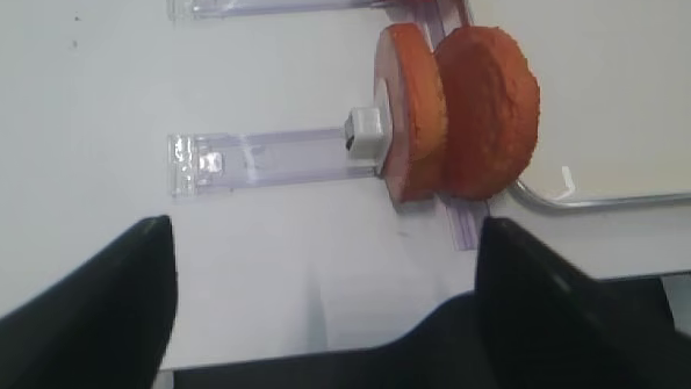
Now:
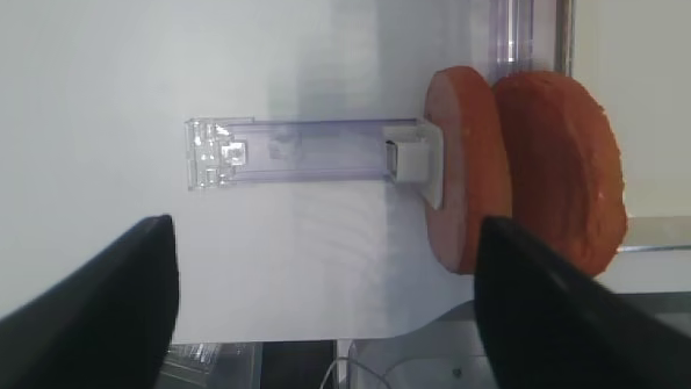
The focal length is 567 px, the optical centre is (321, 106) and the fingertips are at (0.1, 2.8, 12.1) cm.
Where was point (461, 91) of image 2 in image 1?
[397, 36]
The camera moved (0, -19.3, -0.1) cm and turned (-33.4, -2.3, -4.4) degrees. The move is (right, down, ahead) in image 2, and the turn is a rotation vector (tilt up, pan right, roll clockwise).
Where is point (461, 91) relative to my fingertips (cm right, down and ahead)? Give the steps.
Same point in image 1: (397, 36)
Lens distortion: small
Corrected for the turn = (397, 36) rotated by (33.4, 2.3, 4.4) degrees = (470, -369)
Shift in y = -369 - 91 = -460 px
Pixels from centre = -369 - 106 = -475 px
Depth = (focal length * move down - pixels from centre * move ahead) / shift = (567 * (-19.3) - (-475) * (-0.1)) / (-460) = (-10943.1 - 47.5) / (-460) = -10990.6 / (-460) = 23.9 cm
Right of the camera = (x - centre x) * depth / focal length = (461 - 321) * 23.9 / 567 = 5.9 cm
Down from the camera = (y - centre y) * depth / focal length = (91 - 106) * 23.9 / 567 = -0.6 cm
From the fingertips = (right, down, depth) - fingertips = (5.9, -0.6, 23.9) - (0.1, 2.8, 12.1) = (5.8, -3.4, 11.8) cm
If I closed now, would that point be between the fingertips? no
